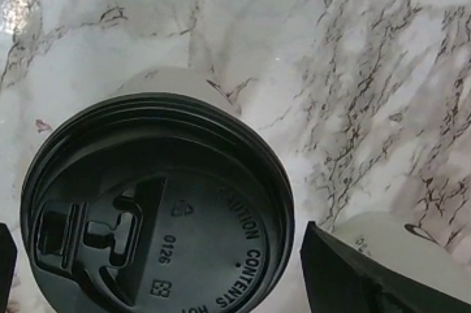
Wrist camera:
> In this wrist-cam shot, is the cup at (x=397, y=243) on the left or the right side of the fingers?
My answer: right.
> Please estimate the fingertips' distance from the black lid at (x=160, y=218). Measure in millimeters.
It measures 10 mm.
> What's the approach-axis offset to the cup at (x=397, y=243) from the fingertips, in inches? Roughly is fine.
About 2 in, forward only.
